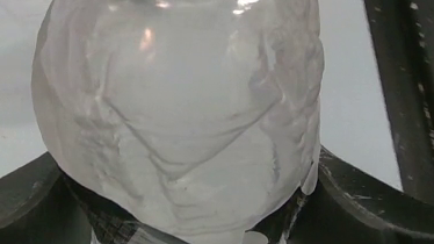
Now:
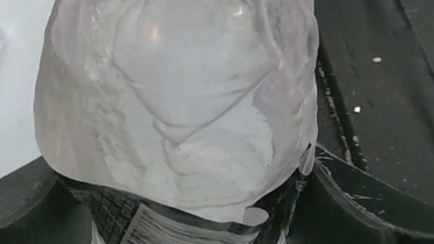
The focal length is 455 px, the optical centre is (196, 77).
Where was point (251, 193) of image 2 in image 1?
moved
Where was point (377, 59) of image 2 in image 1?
out of view
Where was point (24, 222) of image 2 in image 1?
on the gripper
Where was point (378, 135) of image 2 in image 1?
out of view
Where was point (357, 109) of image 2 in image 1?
out of view
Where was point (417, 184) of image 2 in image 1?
out of view
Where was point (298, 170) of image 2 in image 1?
on the gripper
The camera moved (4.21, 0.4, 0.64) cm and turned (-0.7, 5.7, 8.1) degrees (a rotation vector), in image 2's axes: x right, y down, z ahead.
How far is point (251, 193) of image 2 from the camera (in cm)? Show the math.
In image 1: it moved, so can't triangulate
Depth ~ 8.8 cm
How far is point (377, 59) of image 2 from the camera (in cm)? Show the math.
In image 1: out of view, so can't triangulate
Depth ~ 30.0 cm
